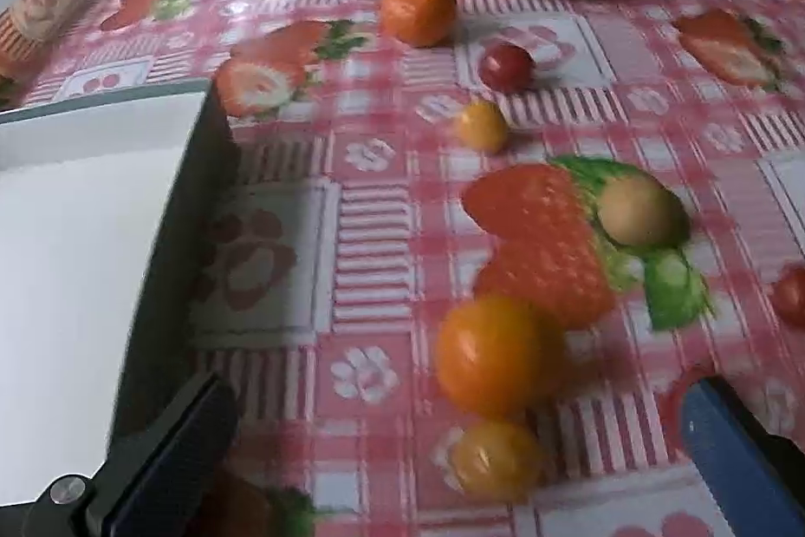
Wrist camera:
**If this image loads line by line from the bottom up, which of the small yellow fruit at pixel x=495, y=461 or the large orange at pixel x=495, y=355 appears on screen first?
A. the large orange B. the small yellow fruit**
B

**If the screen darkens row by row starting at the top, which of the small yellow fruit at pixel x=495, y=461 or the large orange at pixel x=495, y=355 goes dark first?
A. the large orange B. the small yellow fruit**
A

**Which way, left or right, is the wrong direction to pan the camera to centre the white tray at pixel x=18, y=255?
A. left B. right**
B

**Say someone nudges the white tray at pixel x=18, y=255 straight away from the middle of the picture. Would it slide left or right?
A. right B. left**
B

